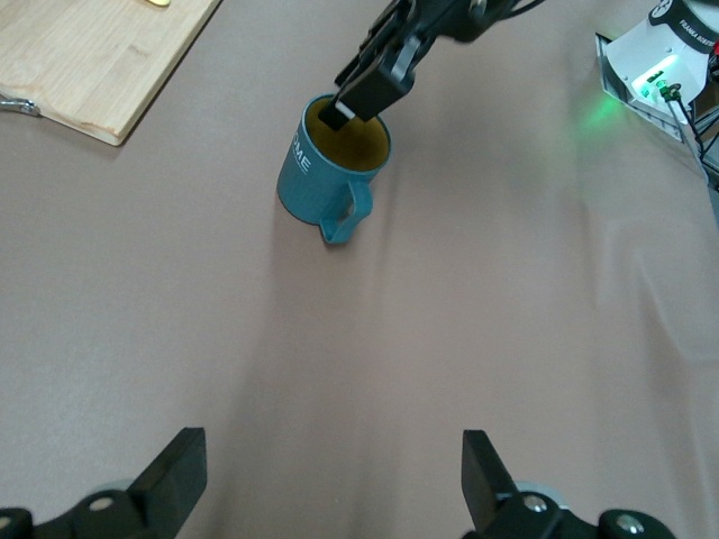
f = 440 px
1. What distance separates the cup from the camera?
34.9 centimeters
2. Relative to where the hand is now, is the cup left or right?
left
3. Distance, please: fingertips to the cutting board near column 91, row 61.
40.1 centimeters
